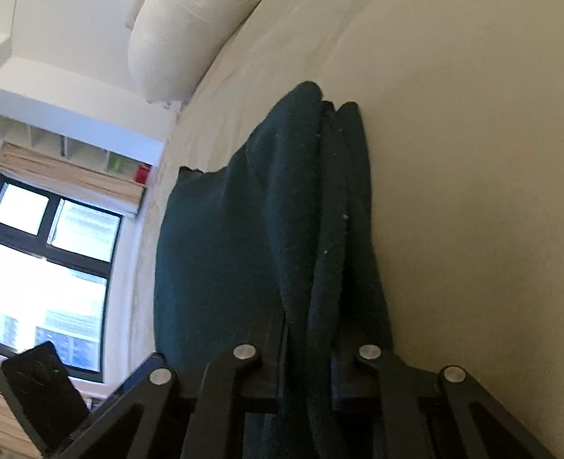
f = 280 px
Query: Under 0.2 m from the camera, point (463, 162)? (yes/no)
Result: yes
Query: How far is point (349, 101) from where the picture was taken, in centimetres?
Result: Point (349, 101) sits about 16 cm away.
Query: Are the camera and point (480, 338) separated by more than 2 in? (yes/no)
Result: yes
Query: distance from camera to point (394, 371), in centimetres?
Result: Roughly 7 cm from the viewpoint.
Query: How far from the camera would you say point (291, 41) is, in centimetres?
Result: I'd estimate 29 cm.
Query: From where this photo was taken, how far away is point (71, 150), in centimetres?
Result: It's about 189 cm away.
